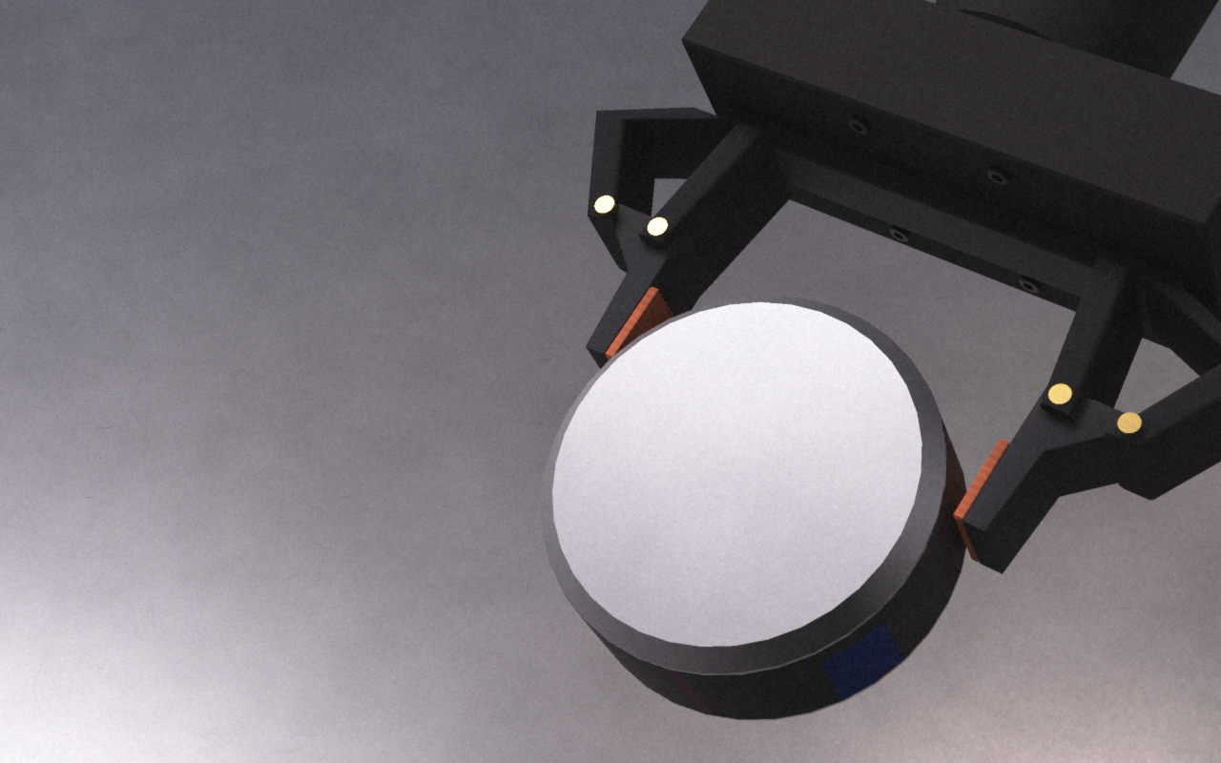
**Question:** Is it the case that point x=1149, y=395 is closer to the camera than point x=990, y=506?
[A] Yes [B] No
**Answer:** [B]

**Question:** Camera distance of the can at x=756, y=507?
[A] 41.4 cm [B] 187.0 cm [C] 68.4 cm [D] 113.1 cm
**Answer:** [A]

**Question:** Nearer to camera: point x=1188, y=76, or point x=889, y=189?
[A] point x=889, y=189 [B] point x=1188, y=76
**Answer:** [A]

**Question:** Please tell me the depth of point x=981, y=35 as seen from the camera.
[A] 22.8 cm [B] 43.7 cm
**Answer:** [B]

